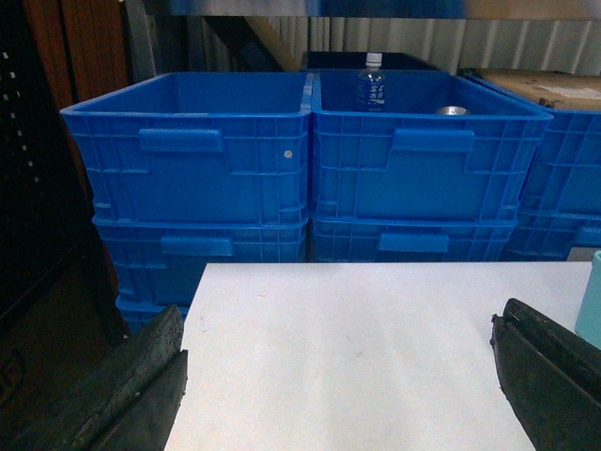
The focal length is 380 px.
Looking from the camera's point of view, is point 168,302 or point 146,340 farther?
point 168,302

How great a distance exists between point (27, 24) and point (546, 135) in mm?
931

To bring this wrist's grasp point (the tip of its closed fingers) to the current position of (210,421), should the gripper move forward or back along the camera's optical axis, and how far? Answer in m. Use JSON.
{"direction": "forward", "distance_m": 0.235}

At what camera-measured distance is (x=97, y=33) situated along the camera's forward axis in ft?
2.592

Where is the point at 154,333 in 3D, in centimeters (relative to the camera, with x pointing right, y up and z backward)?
(-3.5, -2.2, -8.7)

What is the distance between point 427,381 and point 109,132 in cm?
46.3

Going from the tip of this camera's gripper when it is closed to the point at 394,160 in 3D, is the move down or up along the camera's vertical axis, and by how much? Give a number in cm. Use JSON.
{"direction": "up", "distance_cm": 12.4}

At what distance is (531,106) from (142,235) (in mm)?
585

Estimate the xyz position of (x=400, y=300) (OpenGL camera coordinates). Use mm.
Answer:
(118, -82, -484)

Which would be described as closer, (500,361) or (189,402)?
(500,361)

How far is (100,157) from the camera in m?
0.486

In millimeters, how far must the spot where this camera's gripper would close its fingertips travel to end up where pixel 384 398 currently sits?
295

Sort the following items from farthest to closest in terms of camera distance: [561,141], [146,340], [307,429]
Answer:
[561,141] > [307,429] > [146,340]

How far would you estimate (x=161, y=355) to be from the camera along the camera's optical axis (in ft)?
0.278

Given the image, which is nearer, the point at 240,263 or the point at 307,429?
the point at 307,429

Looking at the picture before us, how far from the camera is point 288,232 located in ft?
1.773

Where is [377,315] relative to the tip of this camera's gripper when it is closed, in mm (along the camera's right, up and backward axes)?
(76, -74, -360)

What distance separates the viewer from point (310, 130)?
1.676 feet

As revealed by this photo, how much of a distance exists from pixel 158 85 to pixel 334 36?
1.303m

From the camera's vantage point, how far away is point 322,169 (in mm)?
526

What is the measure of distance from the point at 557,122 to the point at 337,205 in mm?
325

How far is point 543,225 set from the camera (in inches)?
23.52

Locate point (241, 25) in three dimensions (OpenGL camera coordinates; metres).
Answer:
(-0.204, 0.654, -1.178)

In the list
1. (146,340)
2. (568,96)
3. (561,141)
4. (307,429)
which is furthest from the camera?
(568,96)

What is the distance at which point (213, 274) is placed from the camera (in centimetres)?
52.5

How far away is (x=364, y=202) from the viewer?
0.547 metres

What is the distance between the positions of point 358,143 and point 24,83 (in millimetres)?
680
